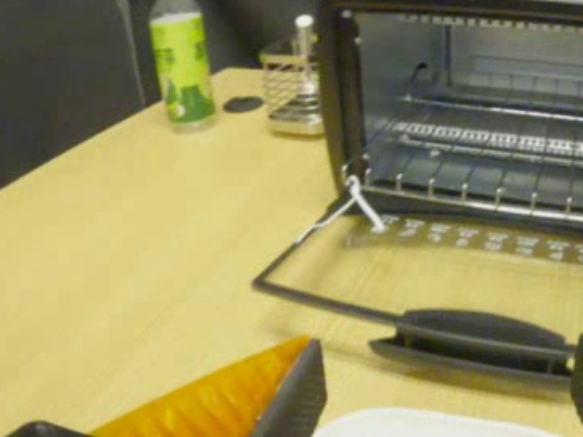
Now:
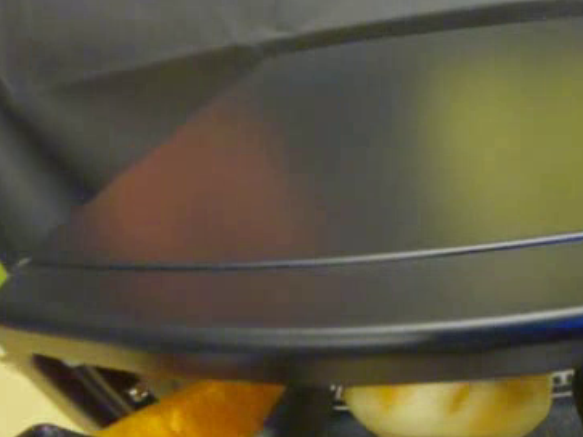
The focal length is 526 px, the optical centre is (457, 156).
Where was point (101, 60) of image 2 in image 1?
out of view
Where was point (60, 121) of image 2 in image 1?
out of view
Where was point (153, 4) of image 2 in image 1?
out of view
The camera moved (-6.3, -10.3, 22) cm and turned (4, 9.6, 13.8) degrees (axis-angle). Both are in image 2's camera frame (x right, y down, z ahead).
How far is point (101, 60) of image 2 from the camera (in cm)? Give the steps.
Match in image 1: out of view, so can't triangulate
Depth ≈ 43.4 cm
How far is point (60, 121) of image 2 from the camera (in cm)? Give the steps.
Match in image 1: out of view, so can't triangulate
Depth ≈ 45.5 cm
